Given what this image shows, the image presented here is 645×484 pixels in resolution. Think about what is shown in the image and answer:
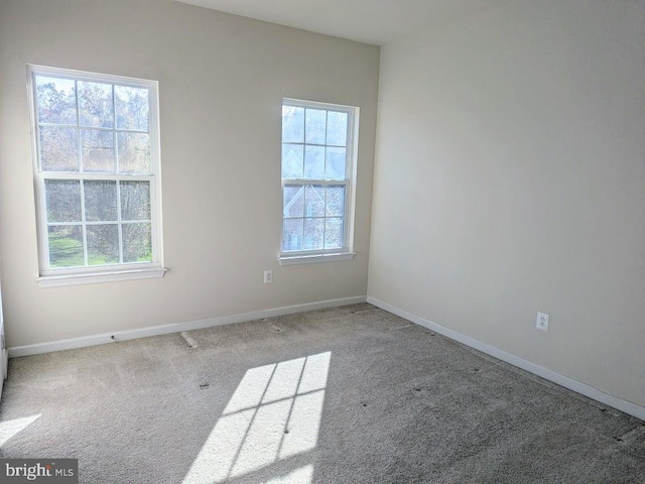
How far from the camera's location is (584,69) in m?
2.75

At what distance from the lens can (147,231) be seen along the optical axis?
140 inches

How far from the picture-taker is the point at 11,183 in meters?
2.99

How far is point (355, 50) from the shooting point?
426cm

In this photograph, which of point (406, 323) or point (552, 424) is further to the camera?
point (406, 323)

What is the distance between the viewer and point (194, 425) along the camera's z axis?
2.40 m

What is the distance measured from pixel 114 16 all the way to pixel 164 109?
2.30 feet

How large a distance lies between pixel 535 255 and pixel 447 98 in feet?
4.98

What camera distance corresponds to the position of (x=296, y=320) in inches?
164

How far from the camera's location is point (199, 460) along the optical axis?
6.93 feet

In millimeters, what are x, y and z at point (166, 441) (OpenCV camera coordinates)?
(-804, 1028, 2256)

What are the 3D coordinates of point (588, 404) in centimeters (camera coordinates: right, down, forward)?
(167, 102, 275)

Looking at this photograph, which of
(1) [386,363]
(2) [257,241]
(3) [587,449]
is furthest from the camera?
(2) [257,241]

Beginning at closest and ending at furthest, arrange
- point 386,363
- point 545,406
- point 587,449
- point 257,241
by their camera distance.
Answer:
point 587,449
point 545,406
point 386,363
point 257,241

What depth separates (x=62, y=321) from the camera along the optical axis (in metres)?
3.28

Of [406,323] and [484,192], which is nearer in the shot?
[484,192]

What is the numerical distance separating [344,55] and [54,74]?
2.45 metres

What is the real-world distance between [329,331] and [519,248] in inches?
67.7

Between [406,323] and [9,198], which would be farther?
[406,323]

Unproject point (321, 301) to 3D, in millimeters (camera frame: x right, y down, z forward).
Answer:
(-5, 621, 4520)

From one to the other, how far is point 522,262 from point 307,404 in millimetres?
1852

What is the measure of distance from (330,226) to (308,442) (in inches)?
99.9

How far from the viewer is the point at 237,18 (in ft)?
11.9
